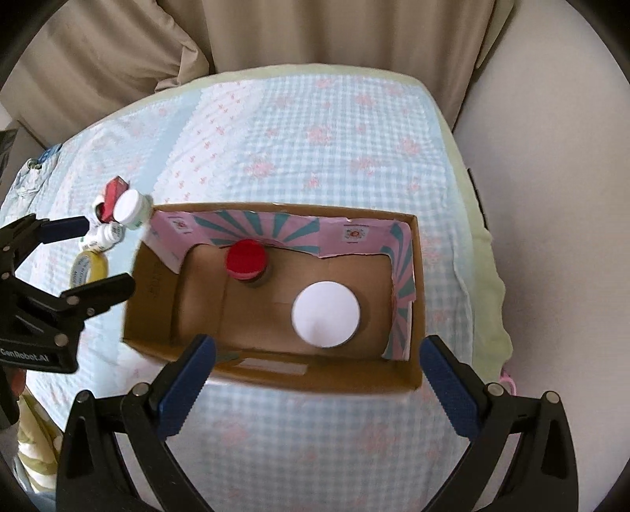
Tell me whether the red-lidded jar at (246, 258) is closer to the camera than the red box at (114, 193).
Yes.
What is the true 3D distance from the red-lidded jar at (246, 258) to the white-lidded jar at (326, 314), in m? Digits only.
0.113
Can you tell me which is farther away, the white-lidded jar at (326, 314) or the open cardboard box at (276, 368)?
white-lidded jar
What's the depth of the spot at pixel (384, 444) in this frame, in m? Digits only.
0.222
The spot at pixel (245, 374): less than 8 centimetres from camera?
No.
